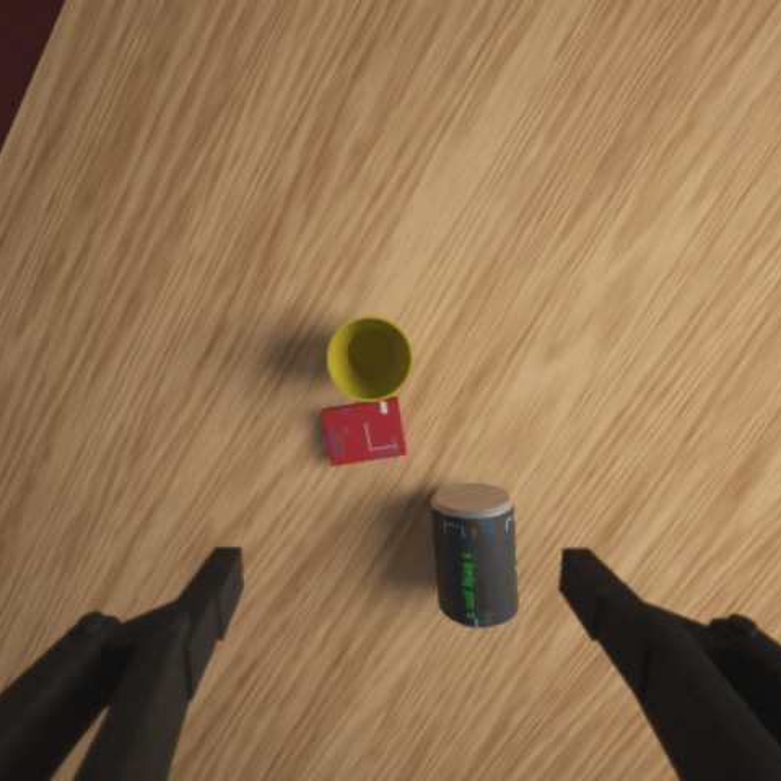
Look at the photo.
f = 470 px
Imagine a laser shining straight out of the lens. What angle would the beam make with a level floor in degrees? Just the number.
81
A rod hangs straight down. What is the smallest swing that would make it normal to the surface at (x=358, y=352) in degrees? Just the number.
0
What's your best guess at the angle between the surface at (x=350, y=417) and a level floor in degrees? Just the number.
0
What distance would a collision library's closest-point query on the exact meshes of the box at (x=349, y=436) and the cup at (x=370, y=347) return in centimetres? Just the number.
1.8
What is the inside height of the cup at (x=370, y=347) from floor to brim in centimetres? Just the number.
6.0
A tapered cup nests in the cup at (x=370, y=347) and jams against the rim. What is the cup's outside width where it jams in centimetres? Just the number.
6.7
